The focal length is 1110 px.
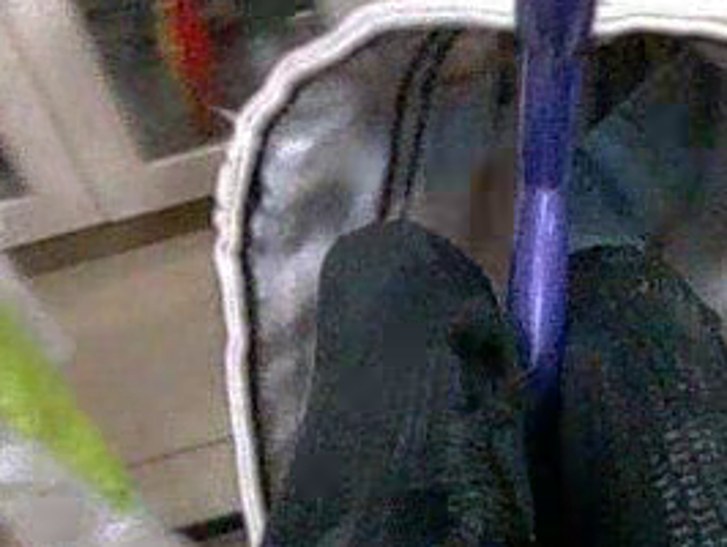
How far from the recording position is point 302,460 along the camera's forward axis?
2.66 inches

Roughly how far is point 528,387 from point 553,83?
0.070 feet

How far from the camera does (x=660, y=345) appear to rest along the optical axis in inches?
2.82

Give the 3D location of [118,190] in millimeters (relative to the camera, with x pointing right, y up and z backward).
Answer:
(-257, 89, -1182)

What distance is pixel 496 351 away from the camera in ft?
0.236

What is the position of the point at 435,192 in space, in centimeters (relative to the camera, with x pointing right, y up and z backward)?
(0.8, 0.9, -12.4)

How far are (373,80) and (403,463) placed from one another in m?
0.061

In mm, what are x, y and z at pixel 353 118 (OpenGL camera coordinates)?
(-1, 17, -119)

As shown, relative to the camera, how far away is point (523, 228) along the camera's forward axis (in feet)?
0.273

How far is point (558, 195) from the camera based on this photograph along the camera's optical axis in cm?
8.3

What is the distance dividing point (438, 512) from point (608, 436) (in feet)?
0.046

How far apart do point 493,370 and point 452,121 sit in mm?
52

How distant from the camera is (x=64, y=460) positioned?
2.010ft

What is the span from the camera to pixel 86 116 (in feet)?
3.661

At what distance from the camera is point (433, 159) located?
0.398ft

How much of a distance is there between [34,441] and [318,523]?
1.834ft

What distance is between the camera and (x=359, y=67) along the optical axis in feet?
0.375
